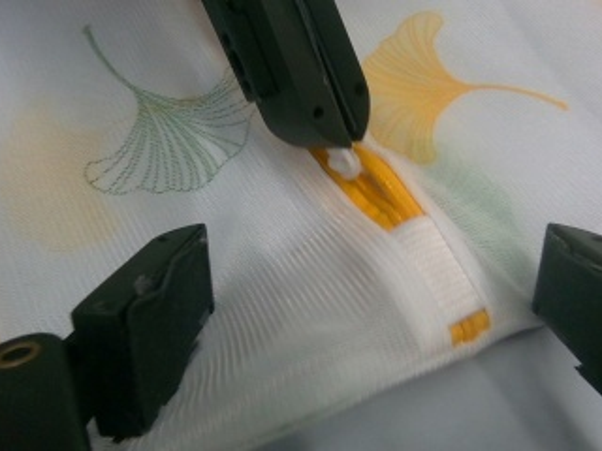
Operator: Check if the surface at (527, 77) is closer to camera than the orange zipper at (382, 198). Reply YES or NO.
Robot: NO
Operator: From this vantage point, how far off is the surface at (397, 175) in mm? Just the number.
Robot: 100
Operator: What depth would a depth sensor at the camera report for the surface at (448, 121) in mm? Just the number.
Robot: 119
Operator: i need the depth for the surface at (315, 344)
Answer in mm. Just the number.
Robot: 80
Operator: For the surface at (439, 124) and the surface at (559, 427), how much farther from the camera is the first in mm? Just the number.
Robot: 28
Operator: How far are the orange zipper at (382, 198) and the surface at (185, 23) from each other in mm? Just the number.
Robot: 95
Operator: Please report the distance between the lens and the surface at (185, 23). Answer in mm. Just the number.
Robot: 142
